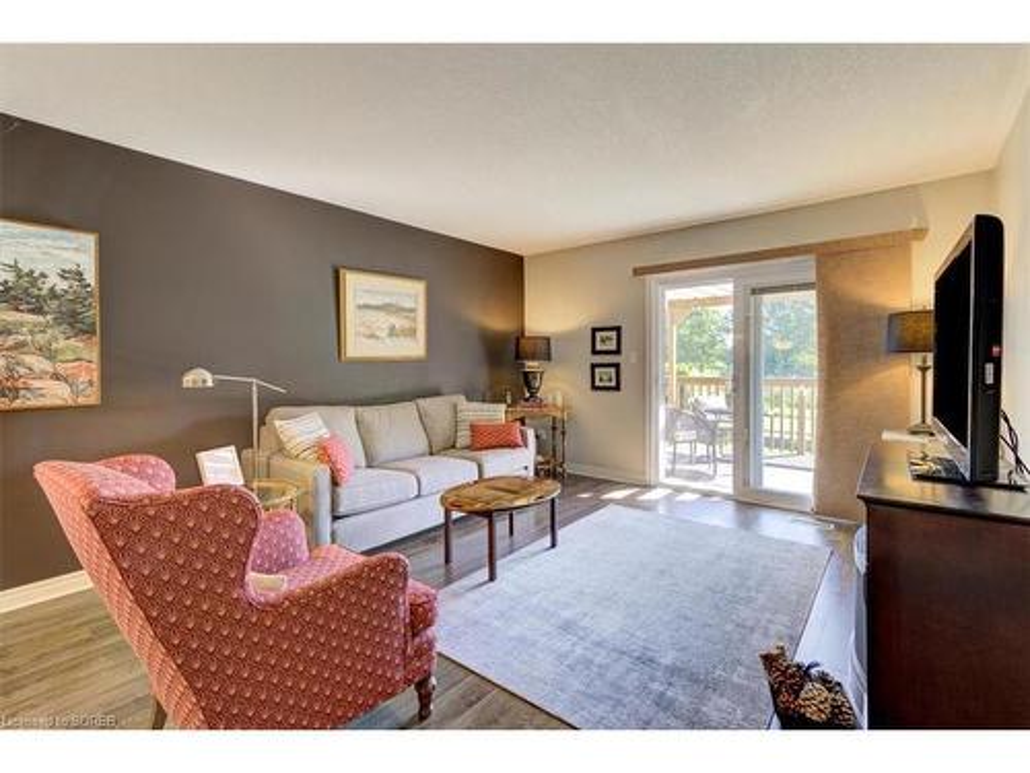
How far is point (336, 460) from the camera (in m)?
2.96
